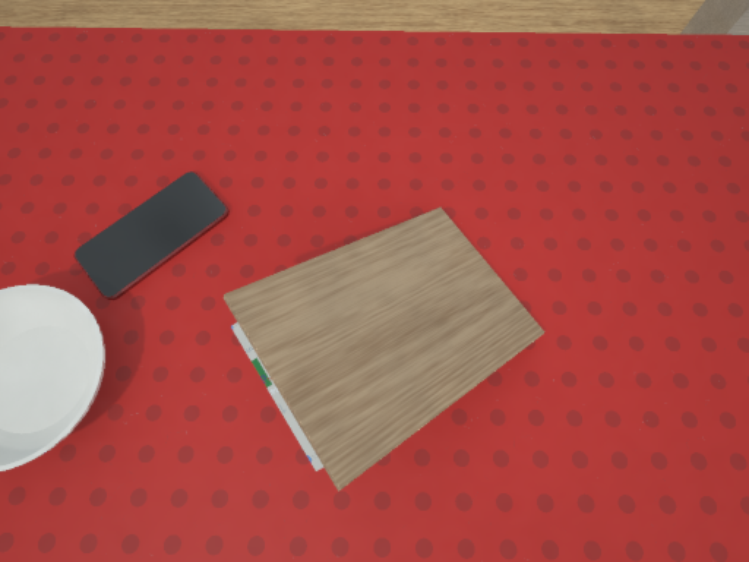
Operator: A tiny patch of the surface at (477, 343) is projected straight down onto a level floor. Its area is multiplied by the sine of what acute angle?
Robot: about 68 degrees
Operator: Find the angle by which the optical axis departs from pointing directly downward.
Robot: about 20 degrees
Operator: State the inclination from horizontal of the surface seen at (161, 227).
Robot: about 0 degrees
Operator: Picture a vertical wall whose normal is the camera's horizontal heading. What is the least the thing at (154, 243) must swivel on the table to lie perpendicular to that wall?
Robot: about 47 degrees
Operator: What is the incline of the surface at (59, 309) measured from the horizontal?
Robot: about 47 degrees
